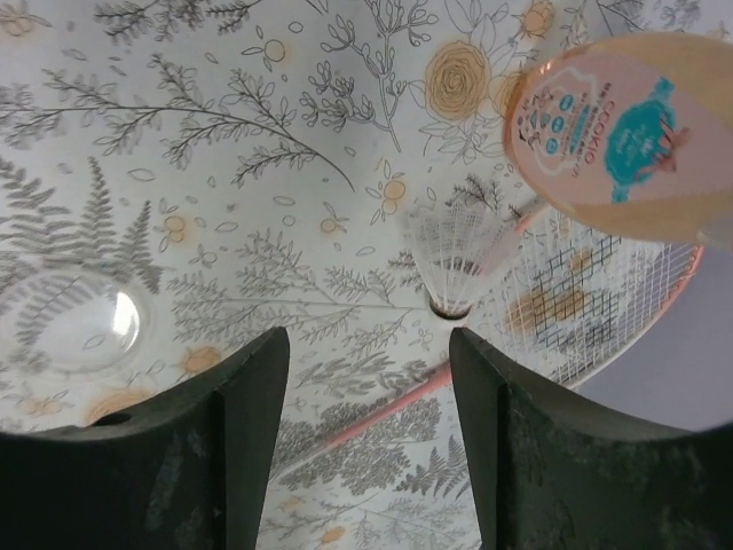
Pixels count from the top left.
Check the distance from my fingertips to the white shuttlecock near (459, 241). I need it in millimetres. 156 mm.
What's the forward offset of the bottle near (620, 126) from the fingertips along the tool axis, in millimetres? 92 mm.
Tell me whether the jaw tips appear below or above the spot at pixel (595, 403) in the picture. Above.
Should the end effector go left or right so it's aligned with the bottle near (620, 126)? Right.
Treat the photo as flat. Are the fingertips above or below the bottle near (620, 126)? Below.
